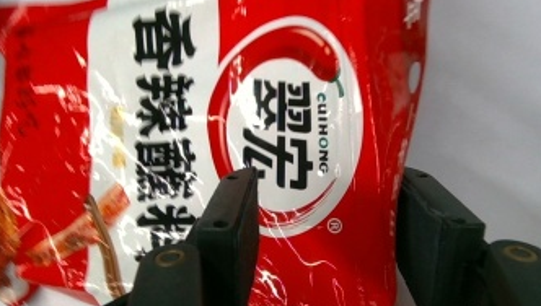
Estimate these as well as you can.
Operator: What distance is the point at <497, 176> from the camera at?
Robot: About 11.3 centimeters
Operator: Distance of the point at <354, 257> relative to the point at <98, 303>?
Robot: About 11.2 centimeters
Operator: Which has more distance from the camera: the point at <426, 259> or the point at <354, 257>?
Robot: The point at <354, 257>
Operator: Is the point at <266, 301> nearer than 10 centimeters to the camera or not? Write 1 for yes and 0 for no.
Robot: 0
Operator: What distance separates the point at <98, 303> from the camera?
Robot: About 15.2 centimeters
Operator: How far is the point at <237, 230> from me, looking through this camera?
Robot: About 7.1 centimeters
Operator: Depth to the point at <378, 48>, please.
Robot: About 12.5 centimeters
